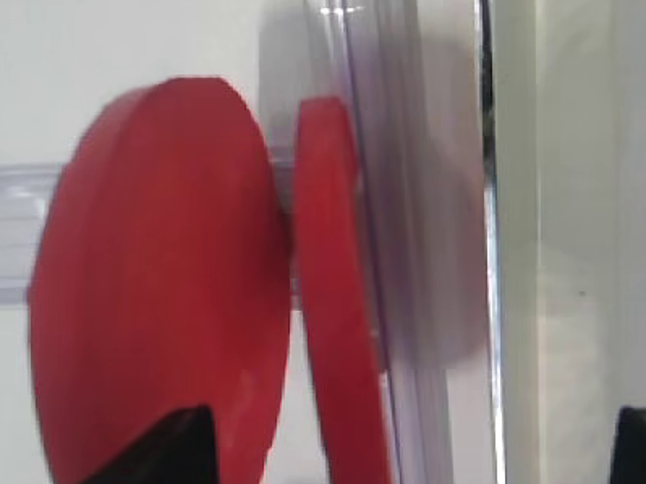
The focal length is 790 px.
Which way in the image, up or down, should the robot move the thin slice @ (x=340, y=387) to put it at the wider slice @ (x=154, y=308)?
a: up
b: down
a
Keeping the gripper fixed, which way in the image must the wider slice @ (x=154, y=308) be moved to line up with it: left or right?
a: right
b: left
a
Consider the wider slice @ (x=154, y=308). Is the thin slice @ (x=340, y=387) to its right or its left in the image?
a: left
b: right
b
